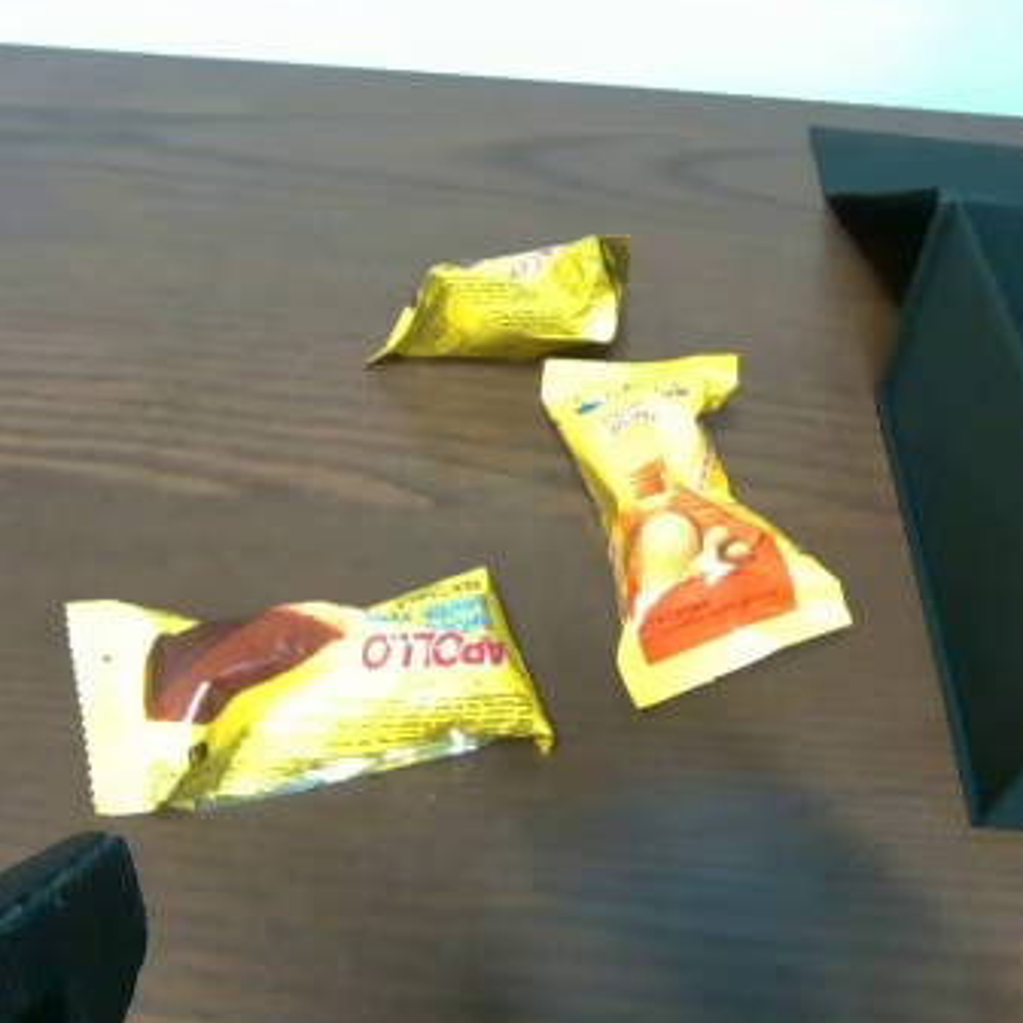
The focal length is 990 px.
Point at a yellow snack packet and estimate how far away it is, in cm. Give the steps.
Position in the image: (525, 305)
Edge pixels: (394, 328), (622, 285)
Size in pixels = sqrt((622 - 394)**2 + (328 - 285)**2) = 232 px
True size ~ 8.5 cm
Depth = focal length * true size / size in pixels = 990 * 8.5 / 232 = 36.3 cm
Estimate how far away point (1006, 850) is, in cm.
24.6
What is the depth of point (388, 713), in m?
0.244
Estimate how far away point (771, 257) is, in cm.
44.2
